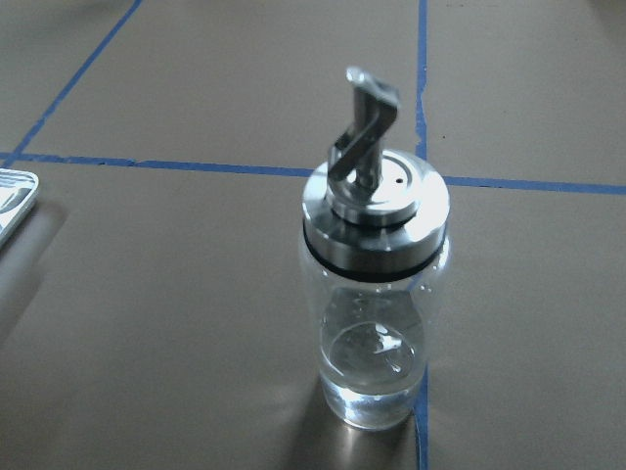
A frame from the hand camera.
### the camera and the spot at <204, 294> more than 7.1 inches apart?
yes

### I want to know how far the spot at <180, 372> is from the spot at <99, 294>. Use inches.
About 3.8 inches.

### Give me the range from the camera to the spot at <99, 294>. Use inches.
Maybe 13.2 inches.

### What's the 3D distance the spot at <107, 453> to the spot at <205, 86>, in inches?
Looks like 14.8 inches.

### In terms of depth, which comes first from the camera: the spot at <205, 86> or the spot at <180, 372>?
I'd say the spot at <180, 372>.

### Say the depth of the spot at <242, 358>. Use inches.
Around 11.7 inches.

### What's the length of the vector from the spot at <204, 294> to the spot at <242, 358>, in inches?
They're about 2.4 inches apart.

